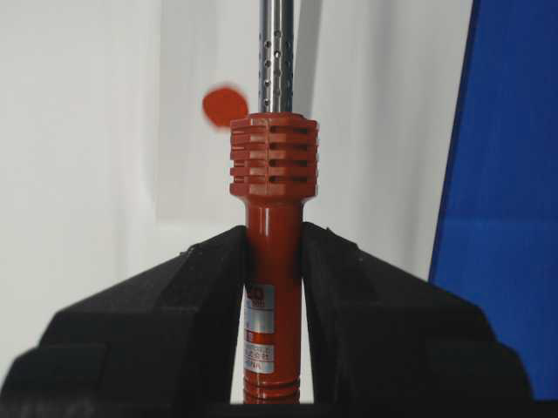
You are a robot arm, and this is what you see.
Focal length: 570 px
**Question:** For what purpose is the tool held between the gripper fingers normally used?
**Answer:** It appears to be a soldering iron, which is normally used to melt solder in order to join metal parts or electronic components.

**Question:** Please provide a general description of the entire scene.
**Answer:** Two dark gripper fingers hold an orange-red tool with a ribbed collar and a perforated metal shaft, which resembles a soldering iron. Behind it is a pale, blurred surface with a small red-orange spot, and a bright blue area lies along the right side.

**Question:** How far does the handle at (272,262) lie from the point of view of this shot?
**Answer:** 15.5cm

**Question:** Camera-to-spot at pixel (200,51) range?
**Answer:** 24.5cm

**Question:** At what distance from the camera does the spot at pixel (323,136) appear?
**Answer:** 26.8cm

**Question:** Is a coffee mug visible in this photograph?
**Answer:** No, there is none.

